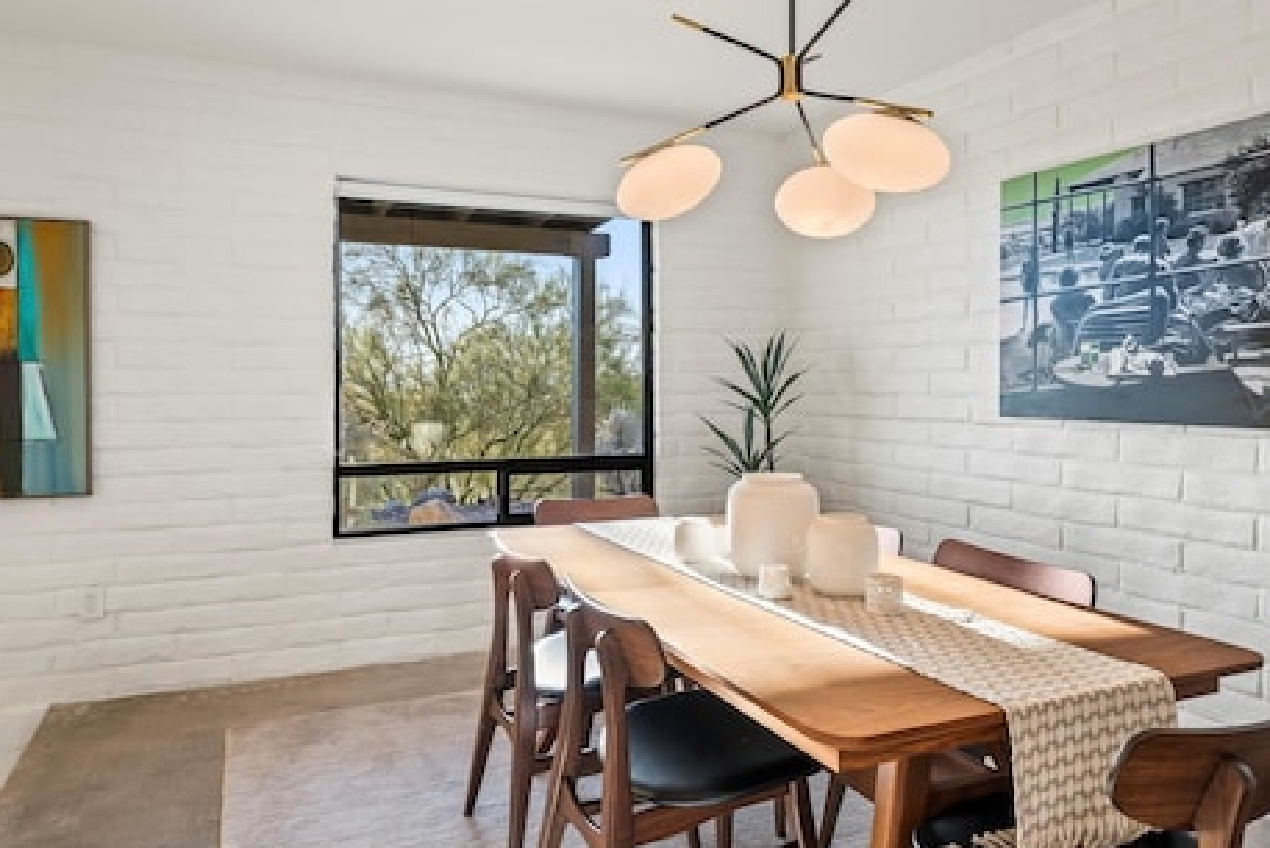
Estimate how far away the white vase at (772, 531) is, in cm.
199.2
